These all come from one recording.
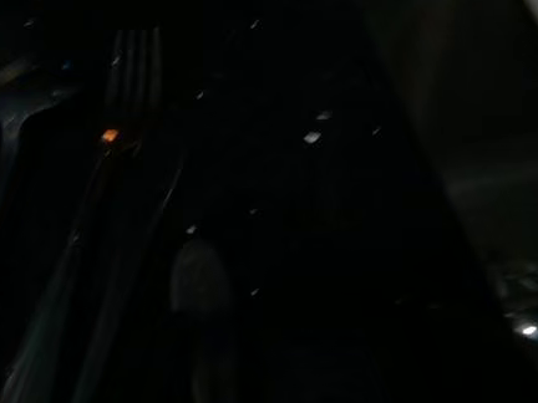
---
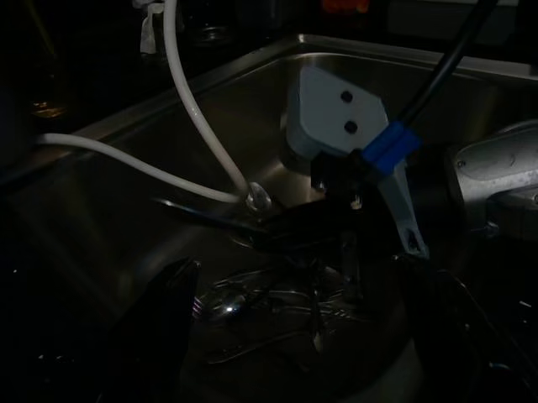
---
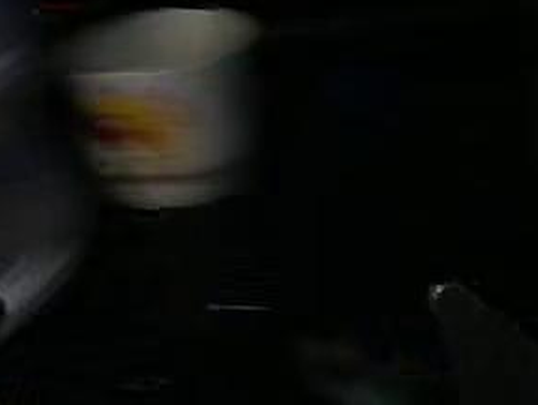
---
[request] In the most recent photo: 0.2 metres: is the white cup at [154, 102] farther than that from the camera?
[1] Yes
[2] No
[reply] [1] Yes
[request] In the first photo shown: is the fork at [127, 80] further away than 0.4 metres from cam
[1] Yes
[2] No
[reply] [2] No
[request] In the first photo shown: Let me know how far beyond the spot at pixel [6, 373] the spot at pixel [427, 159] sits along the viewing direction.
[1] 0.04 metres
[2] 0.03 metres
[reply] [1] 0.04 metres
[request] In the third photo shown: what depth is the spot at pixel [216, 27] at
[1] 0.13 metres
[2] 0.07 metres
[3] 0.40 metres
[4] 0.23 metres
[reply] [3] 0.40 metres
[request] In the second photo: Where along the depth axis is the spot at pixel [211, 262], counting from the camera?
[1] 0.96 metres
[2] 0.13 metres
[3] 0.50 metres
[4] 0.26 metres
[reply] [3] 0.50 metres
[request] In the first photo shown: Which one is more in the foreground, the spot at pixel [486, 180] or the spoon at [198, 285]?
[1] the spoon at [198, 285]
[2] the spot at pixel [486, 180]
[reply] [1] the spoon at [198, 285]
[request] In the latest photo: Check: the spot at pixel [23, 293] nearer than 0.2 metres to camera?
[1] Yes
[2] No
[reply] [2] No
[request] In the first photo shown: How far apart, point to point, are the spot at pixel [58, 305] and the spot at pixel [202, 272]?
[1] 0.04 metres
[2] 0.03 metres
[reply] [1] 0.04 metres
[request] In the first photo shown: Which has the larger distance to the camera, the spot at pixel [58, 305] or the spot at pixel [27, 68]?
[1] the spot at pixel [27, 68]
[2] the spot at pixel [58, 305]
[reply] [1] the spot at pixel [27, 68]
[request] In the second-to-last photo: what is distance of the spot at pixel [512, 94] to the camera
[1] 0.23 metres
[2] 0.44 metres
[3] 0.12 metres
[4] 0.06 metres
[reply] [2] 0.44 metres
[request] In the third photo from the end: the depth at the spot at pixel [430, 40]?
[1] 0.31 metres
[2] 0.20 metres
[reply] [1] 0.31 metres
